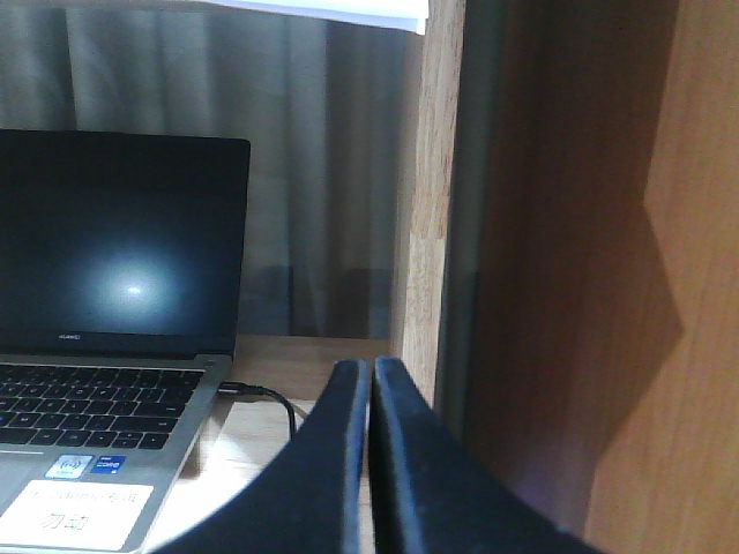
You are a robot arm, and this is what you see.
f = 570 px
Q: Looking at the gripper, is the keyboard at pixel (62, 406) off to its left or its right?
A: left
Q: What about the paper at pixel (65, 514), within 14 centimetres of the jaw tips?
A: nope
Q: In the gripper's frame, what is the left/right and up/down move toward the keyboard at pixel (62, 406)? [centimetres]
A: left 23.4 centimetres / down 19.8 centimetres
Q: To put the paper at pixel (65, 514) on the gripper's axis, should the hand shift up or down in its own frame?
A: down
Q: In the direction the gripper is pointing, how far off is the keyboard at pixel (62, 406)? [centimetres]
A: 27.6 centimetres
